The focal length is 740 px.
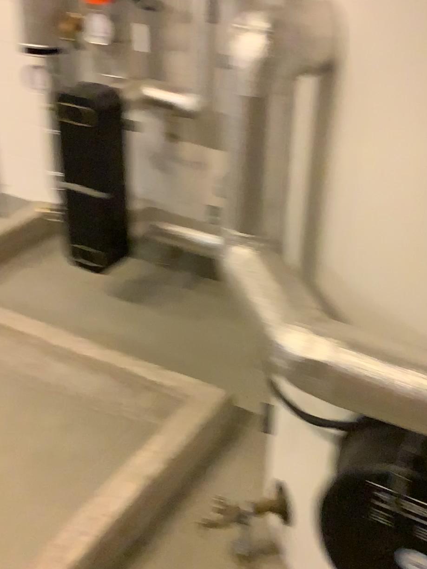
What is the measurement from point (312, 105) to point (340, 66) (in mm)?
84

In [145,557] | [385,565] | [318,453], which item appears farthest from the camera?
[145,557]

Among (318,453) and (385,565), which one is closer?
(385,565)

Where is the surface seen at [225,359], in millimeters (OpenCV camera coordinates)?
(38, 243, 2414)

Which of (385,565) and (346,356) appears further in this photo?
(385,565)

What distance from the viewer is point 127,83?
256 cm

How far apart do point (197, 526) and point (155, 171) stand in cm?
135

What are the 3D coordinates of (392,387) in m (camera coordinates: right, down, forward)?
(0.24, 0.14, 0.99)

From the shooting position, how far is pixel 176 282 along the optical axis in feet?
9.50

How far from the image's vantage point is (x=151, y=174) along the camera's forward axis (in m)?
2.71

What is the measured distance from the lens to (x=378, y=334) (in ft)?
3.56

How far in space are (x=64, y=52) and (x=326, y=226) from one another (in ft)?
5.97

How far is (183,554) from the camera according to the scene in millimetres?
1733

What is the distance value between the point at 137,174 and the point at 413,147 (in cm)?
176

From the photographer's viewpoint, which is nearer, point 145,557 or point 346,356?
point 346,356

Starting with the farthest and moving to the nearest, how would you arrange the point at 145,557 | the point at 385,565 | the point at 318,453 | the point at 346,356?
1. the point at 145,557
2. the point at 318,453
3. the point at 385,565
4. the point at 346,356

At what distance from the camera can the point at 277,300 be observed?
3.76 ft

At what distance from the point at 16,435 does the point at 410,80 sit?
150 cm

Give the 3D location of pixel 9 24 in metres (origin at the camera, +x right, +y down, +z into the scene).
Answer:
(-0.78, -1.00, 2.93)

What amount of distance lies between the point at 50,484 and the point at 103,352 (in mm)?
454

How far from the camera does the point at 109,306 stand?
2673mm

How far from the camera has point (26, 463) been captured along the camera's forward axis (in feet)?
6.51

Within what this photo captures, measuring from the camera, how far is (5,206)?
10.7 ft
